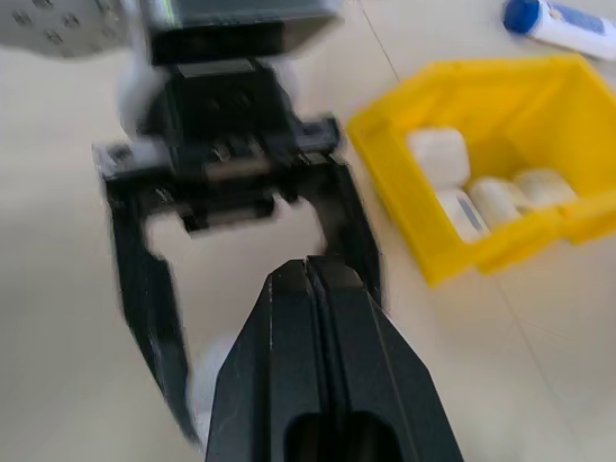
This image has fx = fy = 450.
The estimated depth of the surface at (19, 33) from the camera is 176 millimeters.
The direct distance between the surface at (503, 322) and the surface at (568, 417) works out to 64 millimeters.
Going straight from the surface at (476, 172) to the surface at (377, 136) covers 120 millimeters.
